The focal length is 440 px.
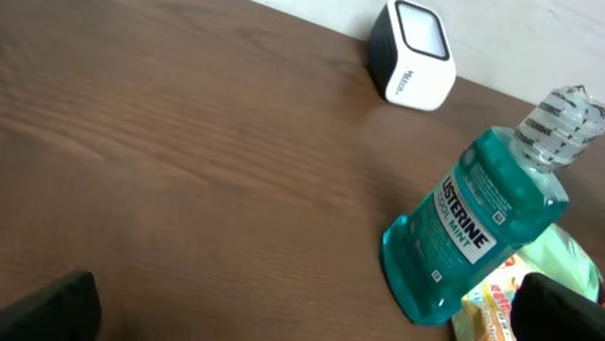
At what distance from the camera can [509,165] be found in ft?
0.781

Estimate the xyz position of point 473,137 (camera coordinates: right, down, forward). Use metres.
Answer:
(0.219, -0.043, 0.551)

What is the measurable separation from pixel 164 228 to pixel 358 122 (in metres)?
0.252

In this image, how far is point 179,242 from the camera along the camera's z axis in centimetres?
27.7

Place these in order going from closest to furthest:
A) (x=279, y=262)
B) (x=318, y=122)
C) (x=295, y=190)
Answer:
(x=279, y=262) < (x=295, y=190) < (x=318, y=122)

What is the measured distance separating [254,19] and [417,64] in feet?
0.691

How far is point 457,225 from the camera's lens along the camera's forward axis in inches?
10.51

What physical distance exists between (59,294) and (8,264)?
0.603ft

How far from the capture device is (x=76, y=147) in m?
0.296

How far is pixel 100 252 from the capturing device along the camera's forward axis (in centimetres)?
25.3

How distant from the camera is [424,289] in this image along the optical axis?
29.4 cm

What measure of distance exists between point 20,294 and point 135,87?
193mm

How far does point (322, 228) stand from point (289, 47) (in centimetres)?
26.9

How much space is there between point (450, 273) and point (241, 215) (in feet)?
0.477

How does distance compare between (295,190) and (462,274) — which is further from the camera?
(295,190)

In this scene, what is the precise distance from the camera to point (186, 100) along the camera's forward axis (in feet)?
1.234

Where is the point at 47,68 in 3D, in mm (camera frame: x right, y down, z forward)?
(-201, -80, 336)

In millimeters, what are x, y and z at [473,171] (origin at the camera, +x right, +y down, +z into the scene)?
(102, 1, 259)

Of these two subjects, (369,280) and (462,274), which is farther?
(369,280)

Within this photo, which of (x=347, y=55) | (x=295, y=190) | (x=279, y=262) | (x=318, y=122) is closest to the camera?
(x=279, y=262)

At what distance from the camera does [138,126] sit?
333mm

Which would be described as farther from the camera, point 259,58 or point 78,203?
point 259,58

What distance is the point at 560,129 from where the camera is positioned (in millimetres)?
217
